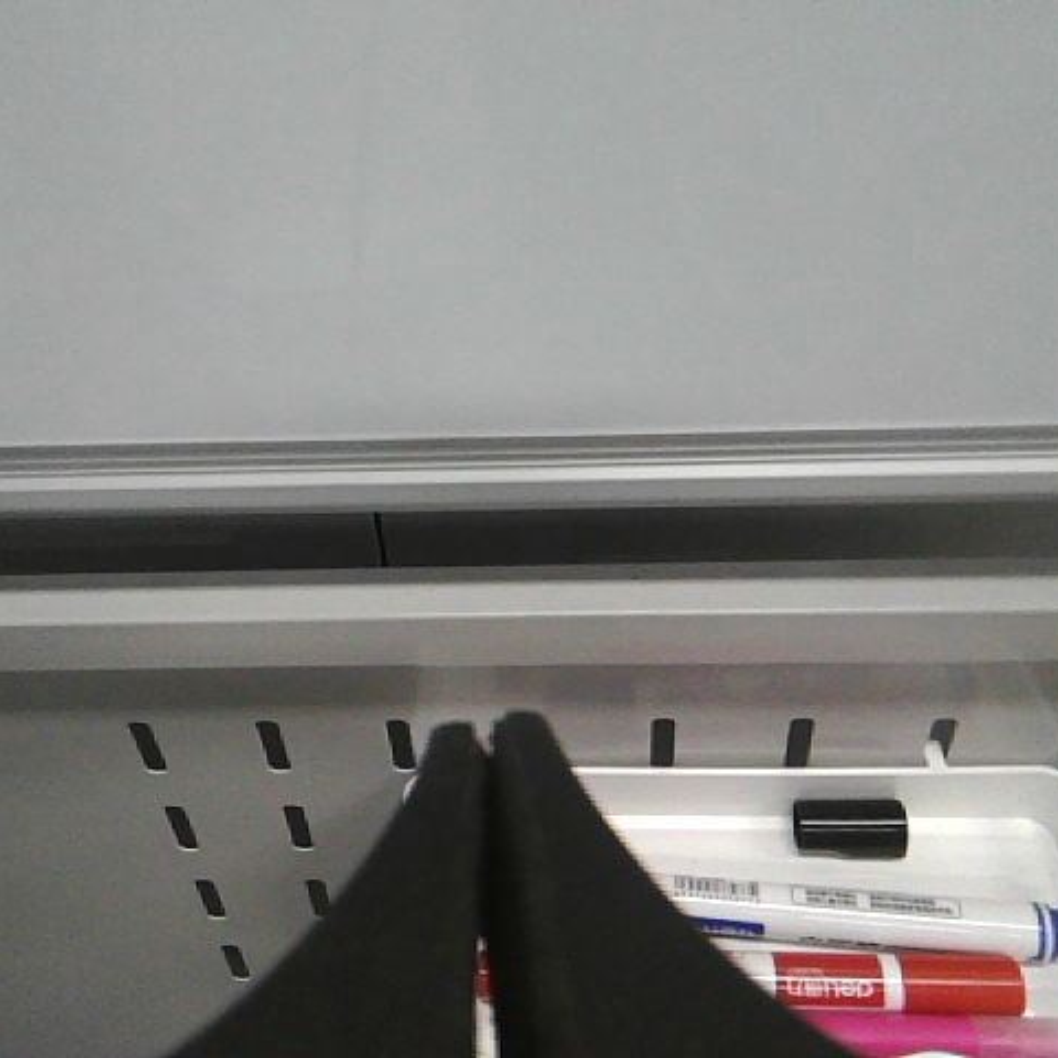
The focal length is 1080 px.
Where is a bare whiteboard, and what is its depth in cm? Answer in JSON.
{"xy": [95, 221], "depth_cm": 22.5}
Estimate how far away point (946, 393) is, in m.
0.242
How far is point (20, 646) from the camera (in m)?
0.298
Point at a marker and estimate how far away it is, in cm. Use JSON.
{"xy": [838, 915], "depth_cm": 30.2}
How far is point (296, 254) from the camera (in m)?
0.228
